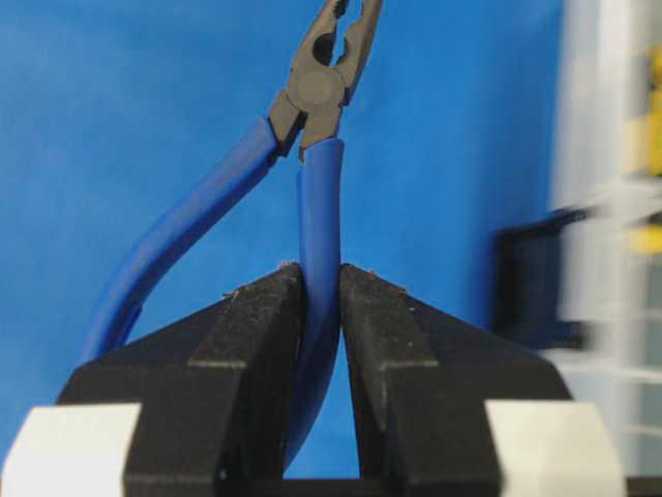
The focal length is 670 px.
distance camera to the spot at 538,456 (cm) ... 7.5
distance camera to the spot at 527,267 (cm) ... 28.4
distance camera to the spot at 76,319 (cm) ... 28.9
distance camera to the spot at 341,307 (cm) ... 13.8
distance camera to the spot at 464,328 (cm) ... 10.5
distance camera to the spot at 268,333 (cm) ... 10.9
